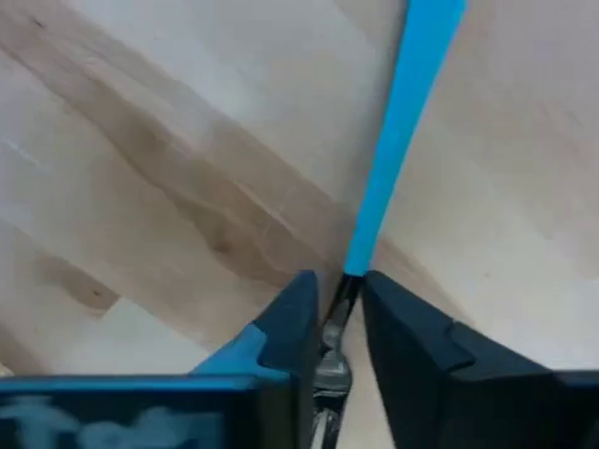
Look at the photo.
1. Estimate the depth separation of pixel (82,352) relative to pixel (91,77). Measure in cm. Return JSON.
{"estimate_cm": 2.5}
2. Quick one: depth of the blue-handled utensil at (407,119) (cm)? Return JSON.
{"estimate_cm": 10.2}
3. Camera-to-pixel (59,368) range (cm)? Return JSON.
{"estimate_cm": 11.7}
